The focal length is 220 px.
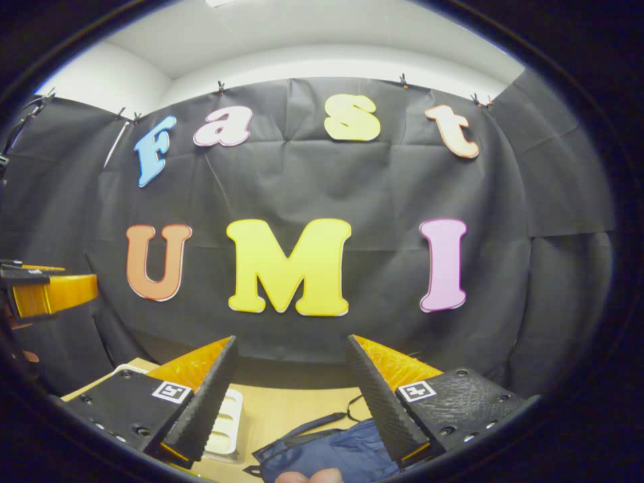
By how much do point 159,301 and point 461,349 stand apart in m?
1.04

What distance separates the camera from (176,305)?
557 mm

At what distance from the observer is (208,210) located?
61.4 cm

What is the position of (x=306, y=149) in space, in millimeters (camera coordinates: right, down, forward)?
(-36, -331, 643)

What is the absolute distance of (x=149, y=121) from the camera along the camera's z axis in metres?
0.62

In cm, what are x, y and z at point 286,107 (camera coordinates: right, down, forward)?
(-10.4, -56.2, 66.7)

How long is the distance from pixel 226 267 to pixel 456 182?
31.54 inches

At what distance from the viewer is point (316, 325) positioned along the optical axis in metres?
0.57

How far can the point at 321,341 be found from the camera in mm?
564

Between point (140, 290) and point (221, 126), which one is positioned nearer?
point (140, 290)

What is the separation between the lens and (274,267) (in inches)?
23.26

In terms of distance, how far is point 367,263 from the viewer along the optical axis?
59.5 cm

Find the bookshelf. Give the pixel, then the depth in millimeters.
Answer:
(224, 419), 259 millimeters

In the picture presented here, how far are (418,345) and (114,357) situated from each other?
1115 millimetres

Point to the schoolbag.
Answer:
(332, 453)

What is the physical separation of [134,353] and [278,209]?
2.674ft

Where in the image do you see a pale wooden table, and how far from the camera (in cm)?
[292, 410], 49.4 cm

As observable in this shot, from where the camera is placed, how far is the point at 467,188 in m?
0.62
